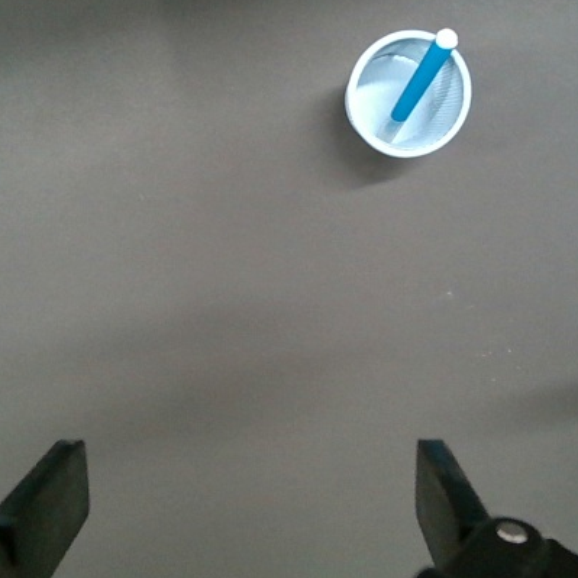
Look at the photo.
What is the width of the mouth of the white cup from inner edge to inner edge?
about 8.2 centimeters
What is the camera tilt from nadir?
about 15 deg
